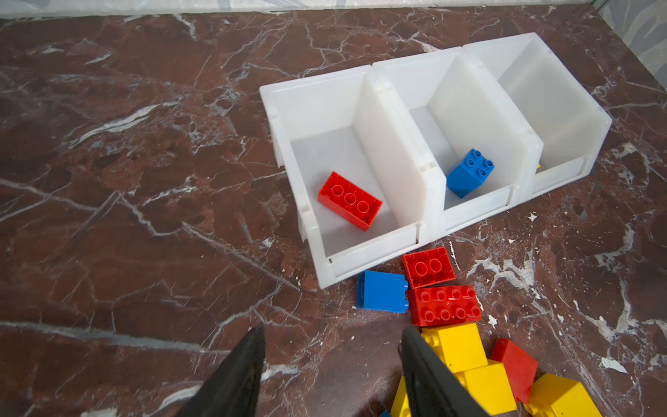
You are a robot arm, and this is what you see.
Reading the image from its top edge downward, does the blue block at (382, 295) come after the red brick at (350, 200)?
Yes
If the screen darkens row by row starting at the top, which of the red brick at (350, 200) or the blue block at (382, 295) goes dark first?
The red brick
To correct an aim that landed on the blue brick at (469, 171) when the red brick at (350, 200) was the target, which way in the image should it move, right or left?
Left
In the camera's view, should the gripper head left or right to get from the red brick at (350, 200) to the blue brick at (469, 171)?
Right
